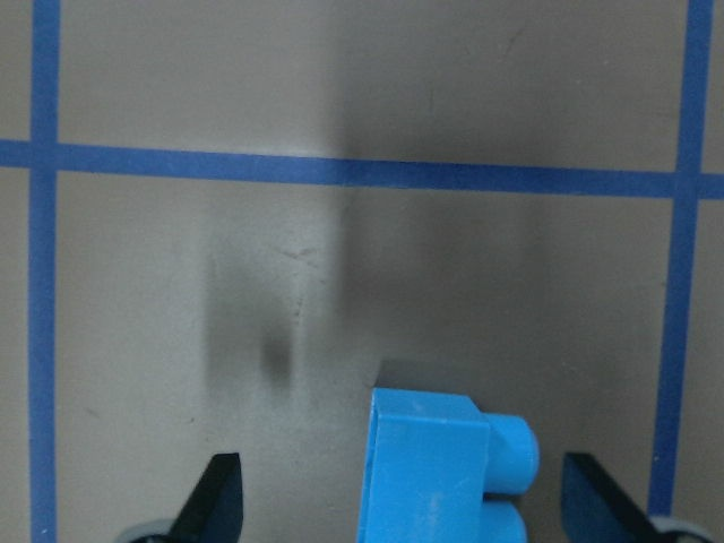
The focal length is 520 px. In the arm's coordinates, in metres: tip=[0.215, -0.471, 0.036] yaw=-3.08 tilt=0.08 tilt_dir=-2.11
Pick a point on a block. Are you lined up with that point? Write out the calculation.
Block: at (441, 468)
Spot straight below the gripper: (401, 446)
Error right in the image ≈ 0.013 m
Error up in the image ≈ -0.008 m
Image right, in the arm's axes = (cos(yaw), sin(yaw)) = (cos(-3.08), sin(-3.08)) = (-0.998, -0.062)
Image up, in the arm's axes = (-sin(yaw), cos(yaw)) = (0.062, -0.998)
Move = error right × image right + error up × image up = 0.013 × (-0.998, -0.062) + (-0.008) × (0.062, -0.998) = (-0.013, 0.007) m
Goal = tip + move = (0.215, -0.471) + (-0.013, 0.007) = (0.202, -0.464) m
Distance to move = √((-0.013)² + 0.007²) = 0.015 m
Lined up (within 0.02 m)? 0.015 < 0.02, so yes
